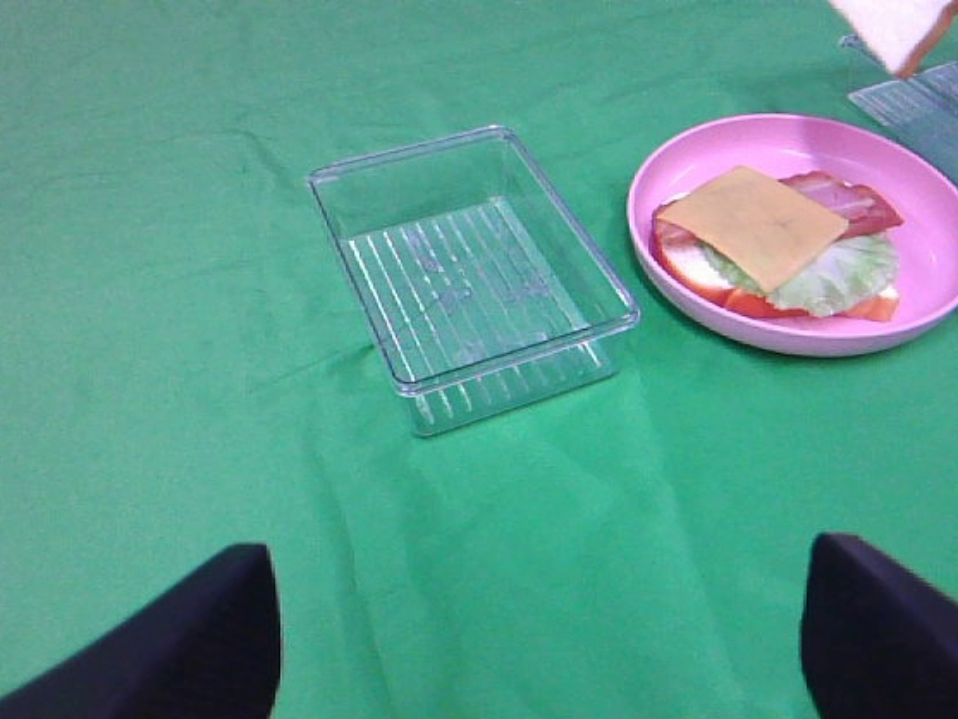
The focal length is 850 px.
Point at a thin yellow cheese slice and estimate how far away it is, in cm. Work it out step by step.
Position in the image: (750, 215)
Edge pixels: (703, 184), (811, 259)
Apparent size = sqrt((811 - 703)^2 + (259 - 184)^2) = 131 px
Physical size ≈ 8.4 cm
Distance from the camera = focal length * physical size / apparent size = 850 * 8.4 / 131 = 54.5 cm
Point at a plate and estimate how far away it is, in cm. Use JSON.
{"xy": [938, 241], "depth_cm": 53.0}
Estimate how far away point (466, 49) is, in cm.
70.6
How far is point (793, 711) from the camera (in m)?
0.355
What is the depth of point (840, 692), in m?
0.110
